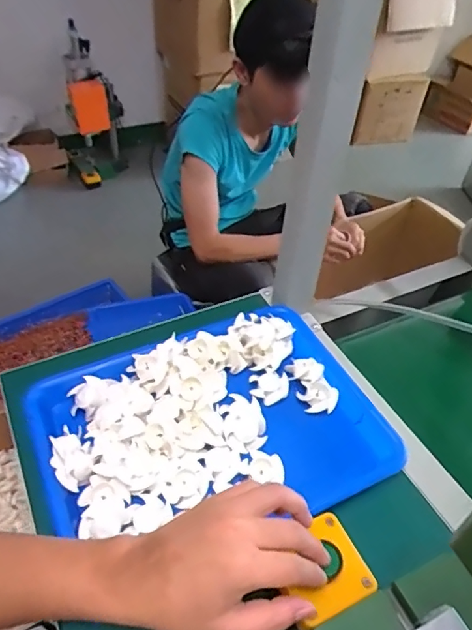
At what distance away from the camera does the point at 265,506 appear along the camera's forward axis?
1.156 feet

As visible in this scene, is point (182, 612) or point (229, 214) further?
point (229, 214)

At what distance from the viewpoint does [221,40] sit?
2.12 meters

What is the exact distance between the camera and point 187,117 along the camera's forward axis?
3.712 ft

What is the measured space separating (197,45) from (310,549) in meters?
2.29

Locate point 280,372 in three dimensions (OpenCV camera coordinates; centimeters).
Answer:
(5.1, 6.6, 55.9)

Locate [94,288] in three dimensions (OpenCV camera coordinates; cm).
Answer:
(-45.8, -8.5, 155.9)

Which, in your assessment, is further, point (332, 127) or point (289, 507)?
point (332, 127)

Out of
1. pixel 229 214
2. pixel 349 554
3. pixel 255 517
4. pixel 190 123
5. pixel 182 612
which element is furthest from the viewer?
pixel 229 214

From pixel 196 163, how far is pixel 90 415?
767 millimetres

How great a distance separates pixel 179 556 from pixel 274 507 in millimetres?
75

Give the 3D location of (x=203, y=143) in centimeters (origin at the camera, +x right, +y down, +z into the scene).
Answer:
(-7.8, -40.7, 114.7)

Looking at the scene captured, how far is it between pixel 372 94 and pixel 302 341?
245.6 cm

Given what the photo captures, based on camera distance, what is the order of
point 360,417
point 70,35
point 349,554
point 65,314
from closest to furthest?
1. point 349,554
2. point 360,417
3. point 65,314
4. point 70,35

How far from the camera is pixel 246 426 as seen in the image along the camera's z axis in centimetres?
49.9

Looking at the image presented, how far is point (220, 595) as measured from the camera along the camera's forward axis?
12.34 inches

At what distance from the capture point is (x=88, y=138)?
6.713 feet

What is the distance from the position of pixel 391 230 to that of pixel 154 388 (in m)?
1.15

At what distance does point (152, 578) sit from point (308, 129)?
1.396 feet

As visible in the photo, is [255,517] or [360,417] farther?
[360,417]

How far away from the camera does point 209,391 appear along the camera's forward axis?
20.59 inches

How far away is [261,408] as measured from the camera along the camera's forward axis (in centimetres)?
52.6

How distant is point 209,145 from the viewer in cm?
116.1
